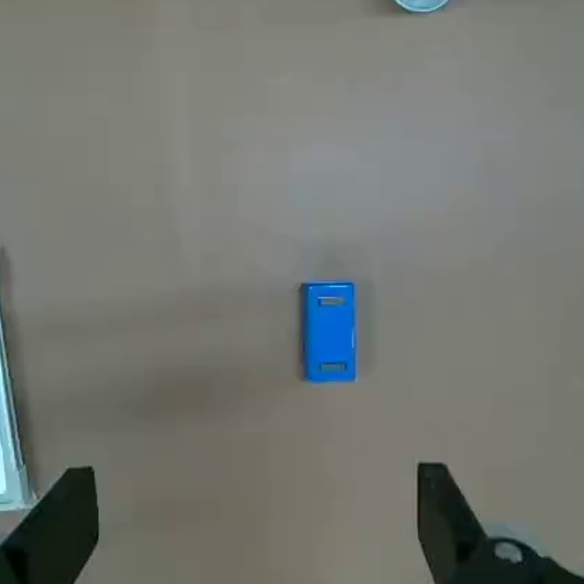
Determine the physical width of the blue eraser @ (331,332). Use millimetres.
About 59 mm.

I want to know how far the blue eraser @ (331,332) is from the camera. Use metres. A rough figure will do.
Around 0.59 m.

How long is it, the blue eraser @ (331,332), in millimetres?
Roughly 110 mm.

